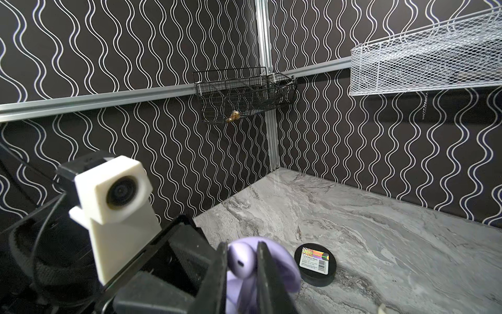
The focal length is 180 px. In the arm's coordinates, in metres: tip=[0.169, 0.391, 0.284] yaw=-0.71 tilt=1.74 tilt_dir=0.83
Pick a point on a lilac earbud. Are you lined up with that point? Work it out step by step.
Lilac earbud: at (241, 260)
Where the gripper would land if it went straight down: (244, 253)
Error right in the image: about 0.000 m
Error up in the image: about -0.013 m
Image right, in the arm's axes = (cos(yaw), sin(yaw)) = (cos(-0.71), sin(-0.71)) = (0.758, -0.652)
Image up, in the arm's axes = (-sin(yaw), cos(yaw)) = (0.652, 0.758)
Move = error right * image right + error up * image up = 0.000 * (0.758, -0.652) + (-0.013) * (0.652, 0.758) = (-0.008, -0.010) m
New position = tip + move = (0.169, 0.391) + (-0.008, -0.010) = (0.161, 0.381) m
Length of the move = sqrt((-0.008)^2 + (-0.010)^2) = 0.013 m
Lined up (within 0.02 m)? 0.013 < 0.02, so yes
